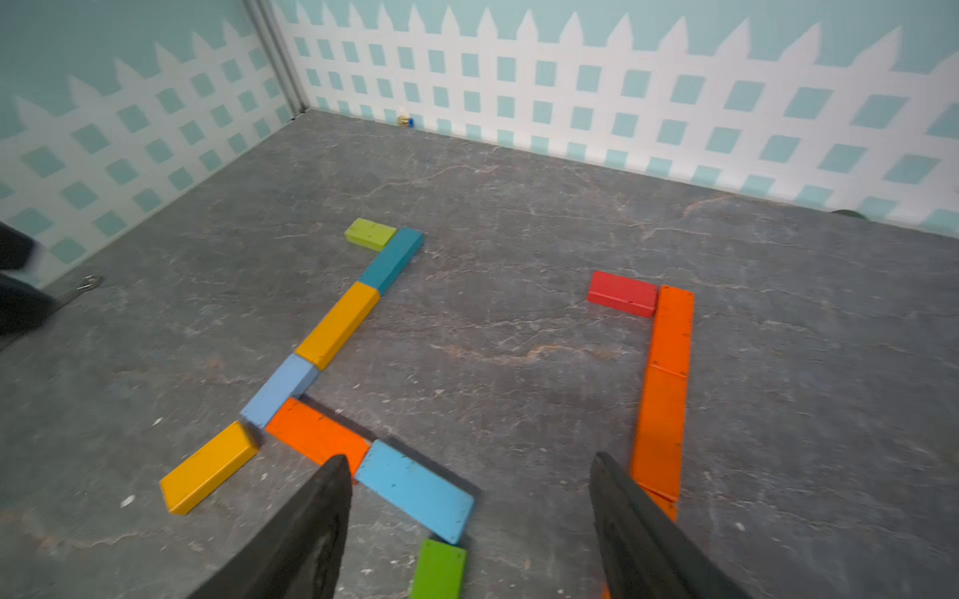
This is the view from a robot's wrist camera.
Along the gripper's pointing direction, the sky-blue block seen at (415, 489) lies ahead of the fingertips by 9.3 centimeters.
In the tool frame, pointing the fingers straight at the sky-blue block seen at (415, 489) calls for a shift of 4.2 centimeters to the left and 13.9 centimeters down.
